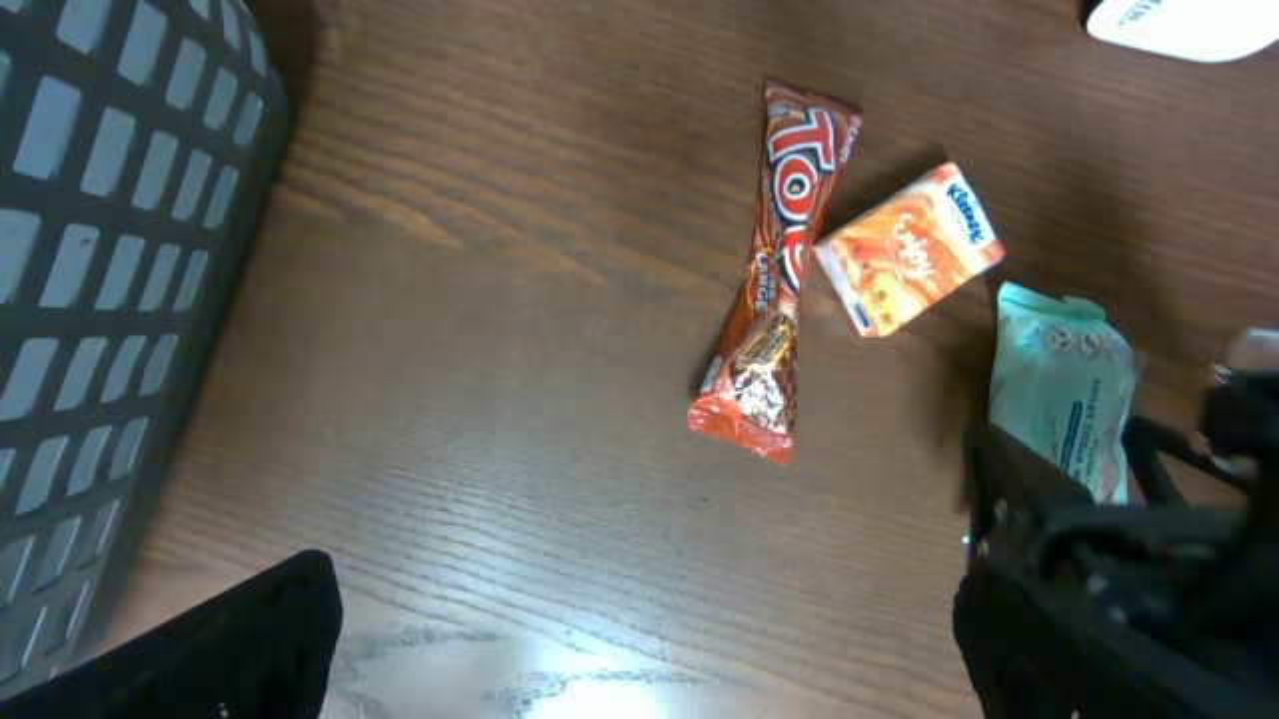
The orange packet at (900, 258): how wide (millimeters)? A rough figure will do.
about 50 millimeters

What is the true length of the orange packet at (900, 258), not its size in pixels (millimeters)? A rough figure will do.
about 75 millimeters

